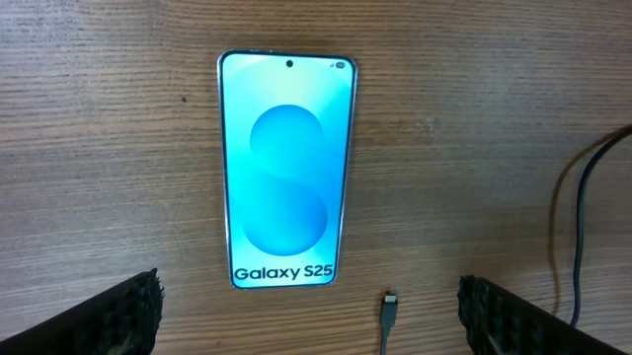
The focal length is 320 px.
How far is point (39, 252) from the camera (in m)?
0.184
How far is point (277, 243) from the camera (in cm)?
20.0
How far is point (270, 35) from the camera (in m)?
0.163
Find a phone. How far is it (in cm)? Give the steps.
Location: (286, 92)
Endpoints: (224, 169), (346, 169)
Apparent size = 346 - 224 = 122 px
Actual size ~ 6.9 cm
Distance = focal length * actual size / apparent size = 320 * 6.9 / 122 = 18.1 cm
